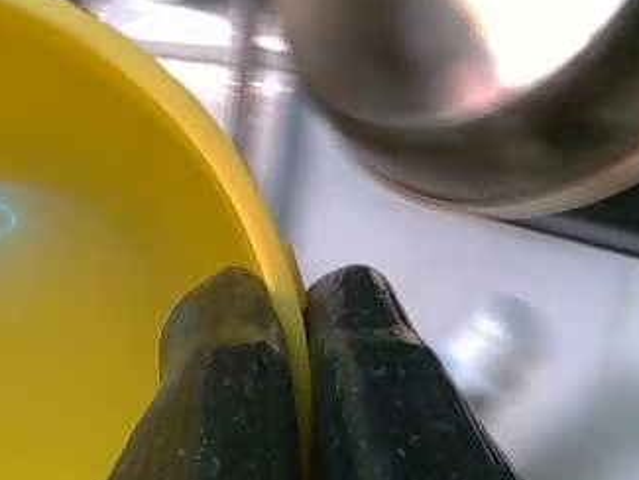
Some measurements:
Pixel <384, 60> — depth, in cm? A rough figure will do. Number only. 35
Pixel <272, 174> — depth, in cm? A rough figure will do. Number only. 46
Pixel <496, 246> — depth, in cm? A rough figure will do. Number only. 41
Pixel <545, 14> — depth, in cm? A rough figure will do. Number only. 30
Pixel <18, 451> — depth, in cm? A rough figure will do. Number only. 14
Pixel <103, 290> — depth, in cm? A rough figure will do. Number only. 13
